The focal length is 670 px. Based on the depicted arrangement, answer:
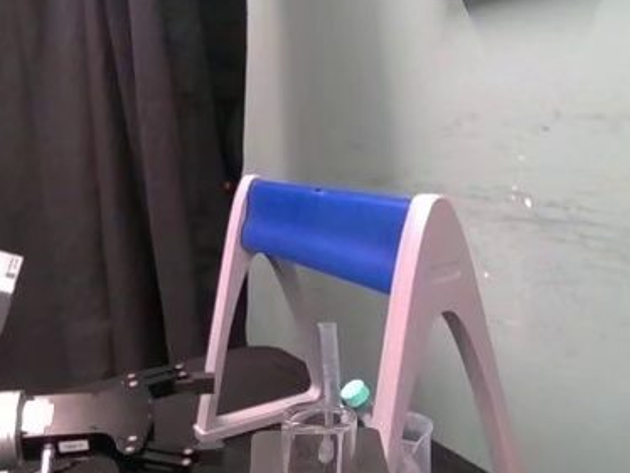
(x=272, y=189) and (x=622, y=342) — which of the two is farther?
(x=622, y=342)

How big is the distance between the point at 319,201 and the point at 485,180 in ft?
1.41

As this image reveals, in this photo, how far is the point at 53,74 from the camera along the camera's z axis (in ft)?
3.93

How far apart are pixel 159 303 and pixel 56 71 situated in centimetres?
47.3

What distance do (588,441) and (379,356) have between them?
1.435 feet

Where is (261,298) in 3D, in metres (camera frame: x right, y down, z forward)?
(-0.125, 0.144, 1.546)

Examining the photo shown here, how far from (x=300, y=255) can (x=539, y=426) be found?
0.51 metres

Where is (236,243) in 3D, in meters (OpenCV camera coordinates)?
(-0.081, 0.007, 0.680)

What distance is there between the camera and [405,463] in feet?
1.83

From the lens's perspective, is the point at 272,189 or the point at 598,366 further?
the point at 598,366

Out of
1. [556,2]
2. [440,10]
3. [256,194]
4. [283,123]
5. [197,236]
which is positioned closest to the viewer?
[256,194]

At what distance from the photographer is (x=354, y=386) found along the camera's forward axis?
55.4 cm

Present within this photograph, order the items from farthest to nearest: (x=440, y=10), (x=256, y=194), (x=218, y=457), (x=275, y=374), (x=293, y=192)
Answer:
1. (x=440, y=10)
2. (x=275, y=374)
3. (x=256, y=194)
4. (x=293, y=192)
5. (x=218, y=457)

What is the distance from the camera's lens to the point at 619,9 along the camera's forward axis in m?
0.71

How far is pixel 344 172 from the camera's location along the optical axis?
123.2 cm

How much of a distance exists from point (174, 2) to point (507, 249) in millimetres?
630

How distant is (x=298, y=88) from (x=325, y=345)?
0.79m

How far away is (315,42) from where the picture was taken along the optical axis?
48.90 inches

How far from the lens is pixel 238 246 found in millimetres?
681

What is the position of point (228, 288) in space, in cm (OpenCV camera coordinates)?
(-9.0, 5.4, 68.5)

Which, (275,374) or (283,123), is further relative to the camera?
(283,123)

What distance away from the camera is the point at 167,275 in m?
1.05

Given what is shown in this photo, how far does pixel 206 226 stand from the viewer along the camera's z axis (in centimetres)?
107.3
